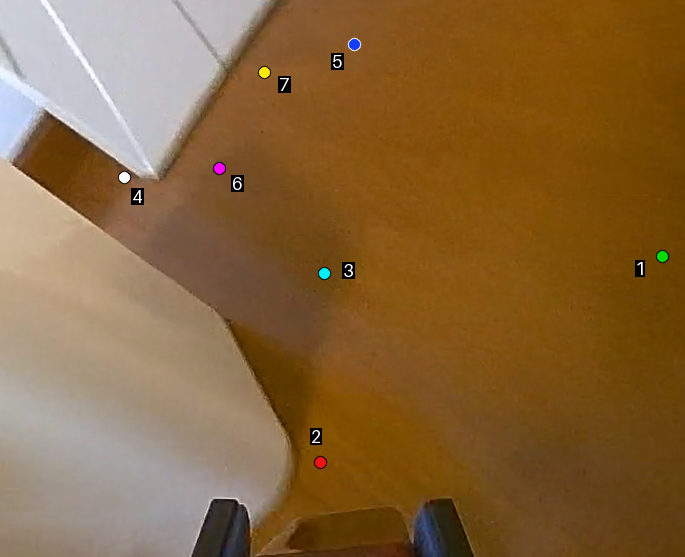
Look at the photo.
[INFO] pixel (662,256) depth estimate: 29.7cm
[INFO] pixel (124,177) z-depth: 69.0cm
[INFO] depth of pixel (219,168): 57.2cm
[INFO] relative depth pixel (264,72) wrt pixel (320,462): 26.4cm
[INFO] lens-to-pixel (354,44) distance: 55.1cm
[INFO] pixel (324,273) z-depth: 42.8cm
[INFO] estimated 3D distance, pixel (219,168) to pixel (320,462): 31.2cm
